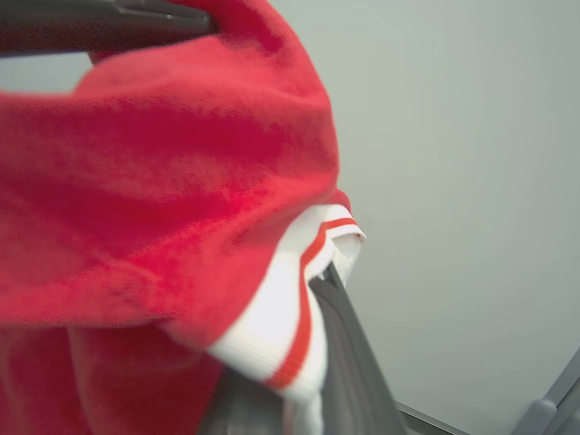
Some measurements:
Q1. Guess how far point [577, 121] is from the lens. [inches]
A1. 17

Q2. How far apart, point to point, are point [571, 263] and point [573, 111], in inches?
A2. 10

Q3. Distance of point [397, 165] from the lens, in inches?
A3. 21

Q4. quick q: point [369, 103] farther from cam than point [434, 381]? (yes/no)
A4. no

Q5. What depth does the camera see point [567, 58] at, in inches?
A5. 16

